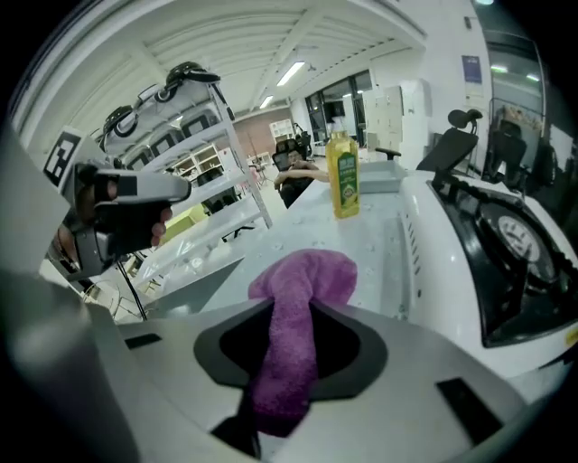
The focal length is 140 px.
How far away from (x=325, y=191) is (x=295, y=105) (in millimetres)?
6079

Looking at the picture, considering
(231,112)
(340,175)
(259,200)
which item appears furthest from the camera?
(259,200)

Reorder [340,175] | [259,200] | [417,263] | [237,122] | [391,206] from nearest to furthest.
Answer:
[417,263] < [340,175] < [391,206] < [259,200] < [237,122]

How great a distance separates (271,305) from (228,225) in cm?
126.0

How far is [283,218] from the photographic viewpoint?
1.078 feet

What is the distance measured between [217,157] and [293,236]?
614.5cm

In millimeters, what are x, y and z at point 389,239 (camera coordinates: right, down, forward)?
(159, 11, 199)

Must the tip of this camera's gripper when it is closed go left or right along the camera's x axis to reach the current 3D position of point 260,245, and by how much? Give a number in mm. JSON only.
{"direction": "left", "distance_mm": 60}

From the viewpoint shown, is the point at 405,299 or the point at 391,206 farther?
the point at 391,206

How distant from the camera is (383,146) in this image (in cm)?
225.8

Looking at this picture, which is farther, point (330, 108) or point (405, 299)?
point (330, 108)

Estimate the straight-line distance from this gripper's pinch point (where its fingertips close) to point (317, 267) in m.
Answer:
0.04

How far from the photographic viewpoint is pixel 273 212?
8.477 feet

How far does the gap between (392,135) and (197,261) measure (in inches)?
161.19

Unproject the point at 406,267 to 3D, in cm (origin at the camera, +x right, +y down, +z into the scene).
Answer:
(15.7, 4.8, 15.4)

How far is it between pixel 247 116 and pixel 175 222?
4.86 meters

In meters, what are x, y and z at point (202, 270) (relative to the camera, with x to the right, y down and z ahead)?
(-1.214, 0.509, 1.597)

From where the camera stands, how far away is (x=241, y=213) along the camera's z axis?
4.310 feet

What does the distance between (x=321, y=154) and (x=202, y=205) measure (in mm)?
4897

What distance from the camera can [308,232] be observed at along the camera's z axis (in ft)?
0.87

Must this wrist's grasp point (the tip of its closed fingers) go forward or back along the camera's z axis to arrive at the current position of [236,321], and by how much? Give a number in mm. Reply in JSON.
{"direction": "back", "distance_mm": 38}

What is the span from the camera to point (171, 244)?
1.38m

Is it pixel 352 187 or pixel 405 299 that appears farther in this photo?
pixel 352 187

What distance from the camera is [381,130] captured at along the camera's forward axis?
82.78 inches

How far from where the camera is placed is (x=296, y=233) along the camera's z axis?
0.895 ft

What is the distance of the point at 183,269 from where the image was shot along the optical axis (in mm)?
1749

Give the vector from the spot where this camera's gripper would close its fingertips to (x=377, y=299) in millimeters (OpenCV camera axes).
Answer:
(108, 28, 33)
